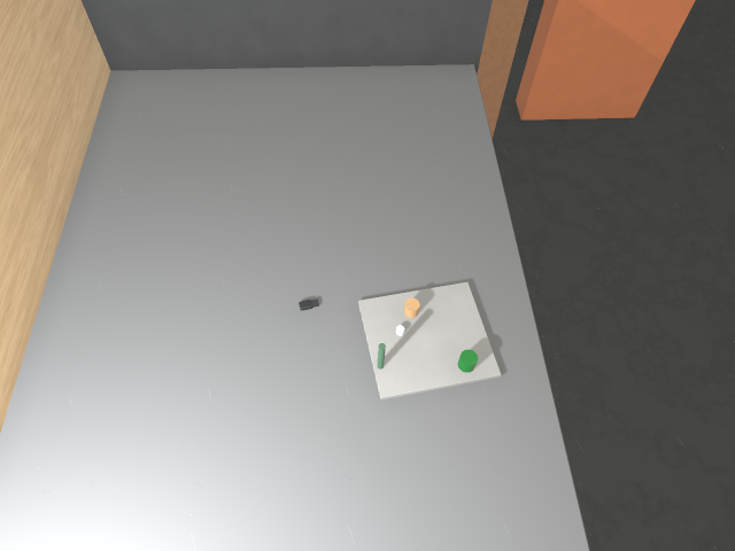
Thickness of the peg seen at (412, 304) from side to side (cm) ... 2.4 cm
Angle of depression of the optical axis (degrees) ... 57 deg
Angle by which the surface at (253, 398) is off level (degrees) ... 0 deg
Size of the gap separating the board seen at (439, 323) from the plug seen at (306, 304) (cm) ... 6.3 cm
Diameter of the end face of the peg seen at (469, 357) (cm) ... 2.6 cm
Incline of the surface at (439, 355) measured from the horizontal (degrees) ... 0 deg
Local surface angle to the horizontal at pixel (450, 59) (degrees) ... 88 deg
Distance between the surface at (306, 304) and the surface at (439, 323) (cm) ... 21.6 cm
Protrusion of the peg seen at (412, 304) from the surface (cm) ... 2.3 cm
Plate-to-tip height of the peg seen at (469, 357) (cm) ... 2.5 cm
